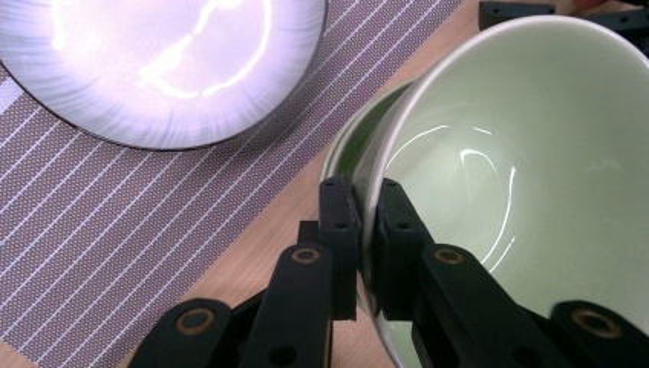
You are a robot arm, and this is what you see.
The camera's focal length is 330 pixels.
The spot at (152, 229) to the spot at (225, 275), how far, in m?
0.06 m.
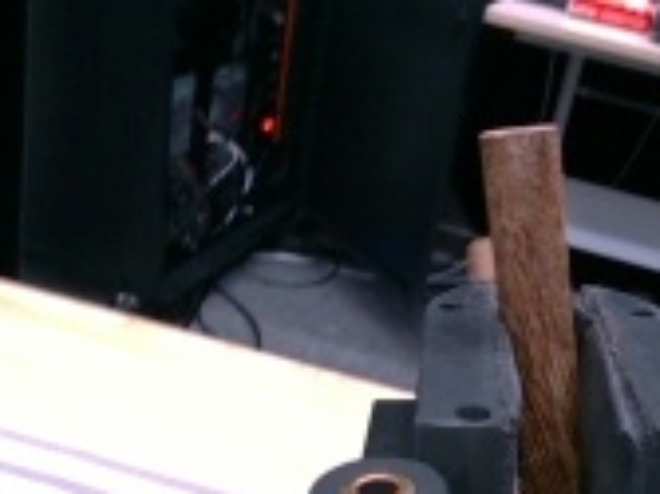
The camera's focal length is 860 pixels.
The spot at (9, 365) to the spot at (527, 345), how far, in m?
0.48 m.
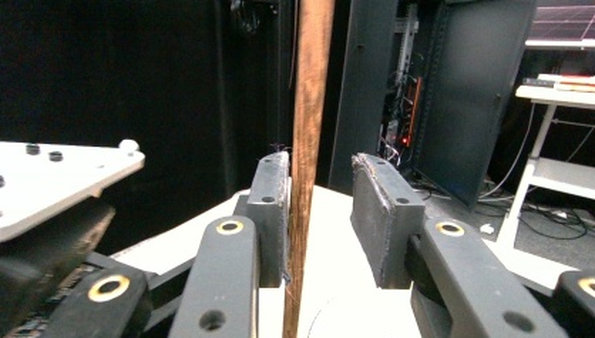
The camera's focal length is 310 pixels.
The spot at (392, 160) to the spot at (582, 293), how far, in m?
1.89 m.
